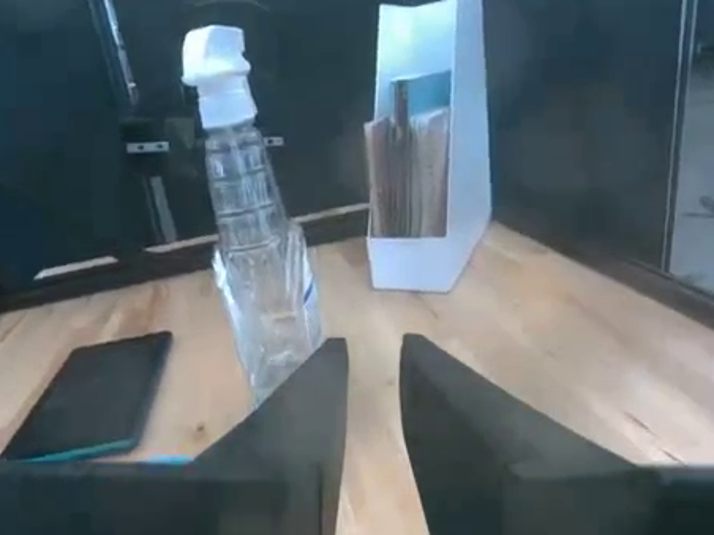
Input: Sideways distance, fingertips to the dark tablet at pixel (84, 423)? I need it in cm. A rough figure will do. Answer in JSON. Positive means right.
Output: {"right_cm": -21}
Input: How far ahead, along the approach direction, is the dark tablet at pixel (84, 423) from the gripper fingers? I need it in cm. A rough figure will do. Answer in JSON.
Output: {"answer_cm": 25}
